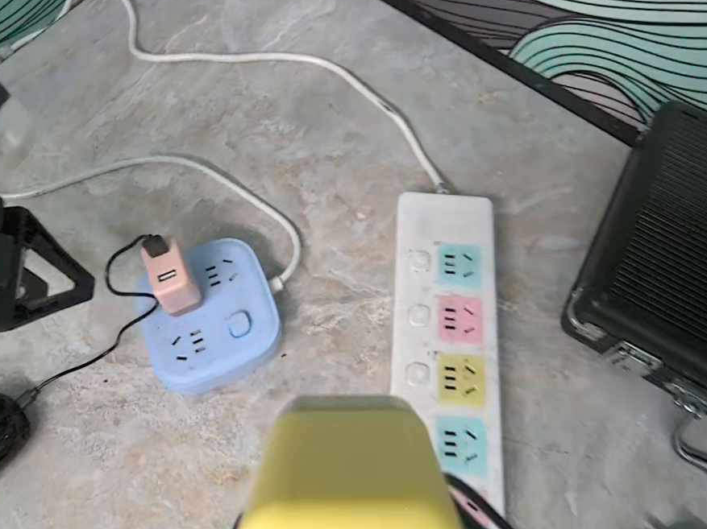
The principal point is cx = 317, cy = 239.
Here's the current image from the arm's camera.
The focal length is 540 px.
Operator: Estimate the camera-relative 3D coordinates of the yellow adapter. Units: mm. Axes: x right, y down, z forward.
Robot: (1, 30, 68)
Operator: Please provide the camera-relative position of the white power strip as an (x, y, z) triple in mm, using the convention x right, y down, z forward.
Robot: (70, 6, 439)
